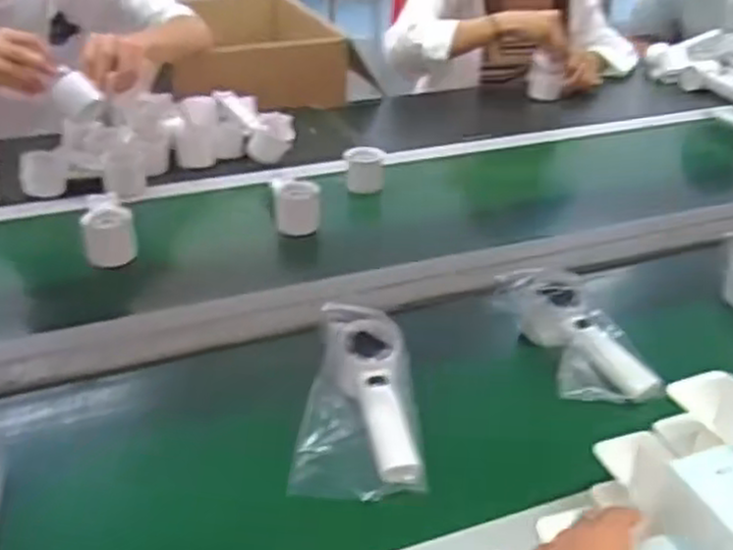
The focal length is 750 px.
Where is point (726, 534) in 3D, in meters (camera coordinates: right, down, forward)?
(0.217, 0.157, 0.458)

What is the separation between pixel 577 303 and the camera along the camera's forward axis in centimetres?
79.8

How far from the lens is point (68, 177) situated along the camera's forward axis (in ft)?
3.654

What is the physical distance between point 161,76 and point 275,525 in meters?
0.950

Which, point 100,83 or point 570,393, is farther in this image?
point 100,83

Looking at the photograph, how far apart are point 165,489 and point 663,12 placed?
85.55 inches

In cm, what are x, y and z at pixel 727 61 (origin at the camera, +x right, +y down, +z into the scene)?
(83.9, -49.7, 176.4)

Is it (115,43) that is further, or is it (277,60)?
(277,60)

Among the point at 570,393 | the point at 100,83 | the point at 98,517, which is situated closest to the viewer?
the point at 98,517

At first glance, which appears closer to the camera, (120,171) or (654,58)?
(120,171)

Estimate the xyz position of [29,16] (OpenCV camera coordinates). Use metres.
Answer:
(-0.608, -0.467, 1.354)

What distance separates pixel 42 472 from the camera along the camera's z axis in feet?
2.008

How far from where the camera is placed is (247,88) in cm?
151.3

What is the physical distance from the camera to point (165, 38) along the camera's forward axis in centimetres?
137.2

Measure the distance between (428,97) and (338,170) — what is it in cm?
76.2

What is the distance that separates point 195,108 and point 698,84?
1.093 m

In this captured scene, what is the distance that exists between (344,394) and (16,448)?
11.06 inches

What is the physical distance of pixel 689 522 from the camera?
48.9 centimetres

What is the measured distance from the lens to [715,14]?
2.156m

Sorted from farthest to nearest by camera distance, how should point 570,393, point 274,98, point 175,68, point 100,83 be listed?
point 274,98
point 175,68
point 100,83
point 570,393

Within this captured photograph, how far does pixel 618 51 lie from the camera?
1802 mm

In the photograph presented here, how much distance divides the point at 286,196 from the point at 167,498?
0.450 metres

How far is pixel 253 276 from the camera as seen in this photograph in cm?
148.1
